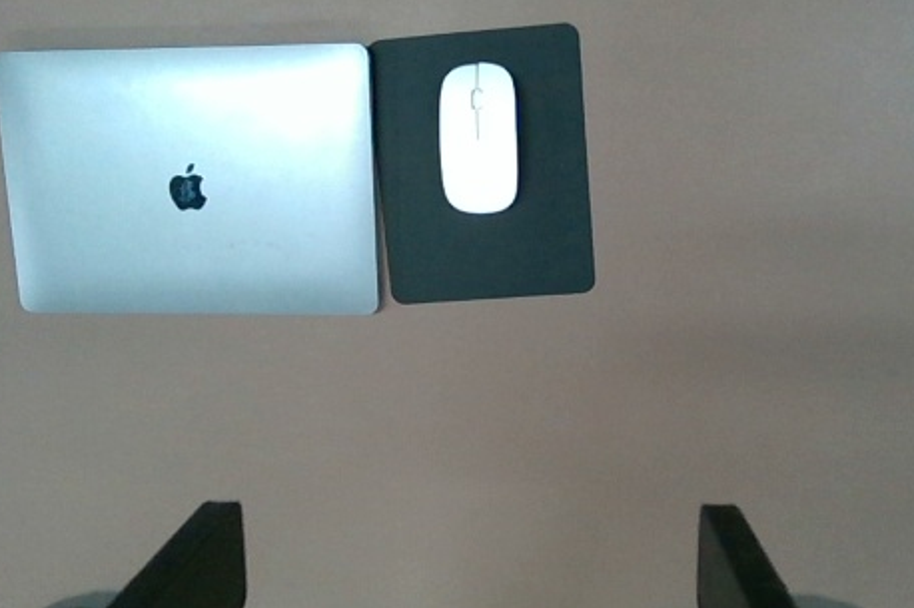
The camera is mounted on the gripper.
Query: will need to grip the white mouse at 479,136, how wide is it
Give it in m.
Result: around 0.059 meters
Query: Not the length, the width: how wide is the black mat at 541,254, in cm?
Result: around 16.6 centimeters
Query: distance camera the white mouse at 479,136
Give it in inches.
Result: around 23.0 inches
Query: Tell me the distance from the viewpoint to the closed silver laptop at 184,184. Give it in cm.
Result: around 61.0 centimeters
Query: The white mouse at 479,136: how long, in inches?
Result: around 4.4 inches
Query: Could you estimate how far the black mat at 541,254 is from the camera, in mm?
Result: around 612 millimeters
